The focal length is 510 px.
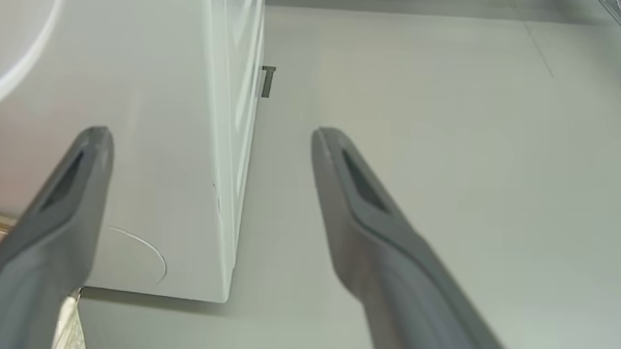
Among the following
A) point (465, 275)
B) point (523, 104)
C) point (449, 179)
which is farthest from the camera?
point (523, 104)

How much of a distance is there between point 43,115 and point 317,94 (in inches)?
20.33

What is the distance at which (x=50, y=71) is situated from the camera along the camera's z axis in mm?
294

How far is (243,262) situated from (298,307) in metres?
0.08

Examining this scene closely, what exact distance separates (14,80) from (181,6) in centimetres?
13.2

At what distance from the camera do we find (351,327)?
0.53 meters

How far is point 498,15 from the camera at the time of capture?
0.99 m

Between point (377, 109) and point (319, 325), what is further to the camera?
point (377, 109)

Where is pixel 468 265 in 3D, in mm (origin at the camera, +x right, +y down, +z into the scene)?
(161, 94, 595)

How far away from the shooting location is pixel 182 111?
0.32 metres

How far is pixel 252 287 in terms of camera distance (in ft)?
1.79

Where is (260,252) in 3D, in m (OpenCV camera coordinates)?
(-0.057, 0.087, 0.577)

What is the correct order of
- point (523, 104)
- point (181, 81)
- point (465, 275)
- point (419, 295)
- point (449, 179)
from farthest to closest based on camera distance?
point (523, 104), point (449, 179), point (465, 275), point (181, 81), point (419, 295)

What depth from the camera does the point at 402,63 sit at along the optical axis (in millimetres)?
863

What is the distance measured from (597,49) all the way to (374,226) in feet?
3.17

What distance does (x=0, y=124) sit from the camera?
1.059 ft

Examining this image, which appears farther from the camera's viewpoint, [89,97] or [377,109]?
[377,109]

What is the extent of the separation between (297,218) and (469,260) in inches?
7.33

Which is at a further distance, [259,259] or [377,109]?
[377,109]

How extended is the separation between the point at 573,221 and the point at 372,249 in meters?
0.63

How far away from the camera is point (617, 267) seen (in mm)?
610

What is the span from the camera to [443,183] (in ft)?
2.22

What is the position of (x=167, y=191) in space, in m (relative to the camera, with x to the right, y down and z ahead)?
(-0.109, 0.013, 0.379)
